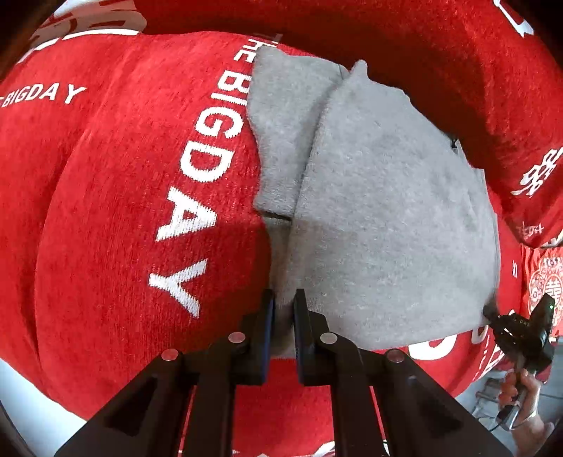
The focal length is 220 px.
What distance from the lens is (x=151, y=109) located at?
0.133m

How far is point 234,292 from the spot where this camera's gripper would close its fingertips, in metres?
0.029

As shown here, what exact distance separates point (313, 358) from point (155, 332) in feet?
0.343

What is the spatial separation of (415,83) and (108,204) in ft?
1.117

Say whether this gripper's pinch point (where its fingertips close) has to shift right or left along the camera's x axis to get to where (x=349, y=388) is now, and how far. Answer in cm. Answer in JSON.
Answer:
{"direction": "right", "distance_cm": 2.0}

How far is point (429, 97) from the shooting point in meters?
0.193

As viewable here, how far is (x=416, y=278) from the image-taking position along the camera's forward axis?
0.159 meters

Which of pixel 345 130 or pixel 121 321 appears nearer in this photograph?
pixel 121 321

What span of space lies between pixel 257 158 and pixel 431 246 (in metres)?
0.168

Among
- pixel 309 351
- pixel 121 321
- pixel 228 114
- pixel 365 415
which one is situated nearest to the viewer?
pixel 365 415

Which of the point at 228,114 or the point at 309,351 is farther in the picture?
the point at 228,114

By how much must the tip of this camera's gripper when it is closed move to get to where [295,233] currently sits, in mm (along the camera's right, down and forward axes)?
(8, -38, 4)

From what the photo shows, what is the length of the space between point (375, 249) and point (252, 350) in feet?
0.376

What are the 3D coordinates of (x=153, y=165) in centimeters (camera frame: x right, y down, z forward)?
(-9.0, -5.1, 12.7)

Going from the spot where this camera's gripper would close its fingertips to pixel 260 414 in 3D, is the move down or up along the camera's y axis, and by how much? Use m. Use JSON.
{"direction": "down", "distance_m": 0.101}

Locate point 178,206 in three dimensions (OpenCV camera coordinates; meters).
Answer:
(-0.067, -0.021, 0.127)

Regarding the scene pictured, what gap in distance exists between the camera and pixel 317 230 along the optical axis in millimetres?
138

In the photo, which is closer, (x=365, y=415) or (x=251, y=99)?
(x=365, y=415)

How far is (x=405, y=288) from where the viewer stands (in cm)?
15.5

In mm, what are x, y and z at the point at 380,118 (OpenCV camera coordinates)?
(97, -119, 176)

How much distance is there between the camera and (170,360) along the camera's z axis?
62mm

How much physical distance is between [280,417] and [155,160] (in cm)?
21.6

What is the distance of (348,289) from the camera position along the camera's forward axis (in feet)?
0.463

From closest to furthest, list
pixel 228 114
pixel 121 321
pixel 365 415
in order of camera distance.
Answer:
pixel 365 415
pixel 121 321
pixel 228 114

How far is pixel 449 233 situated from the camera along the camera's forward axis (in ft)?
0.573

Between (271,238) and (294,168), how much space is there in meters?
0.051

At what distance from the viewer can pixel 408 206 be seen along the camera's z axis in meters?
0.164
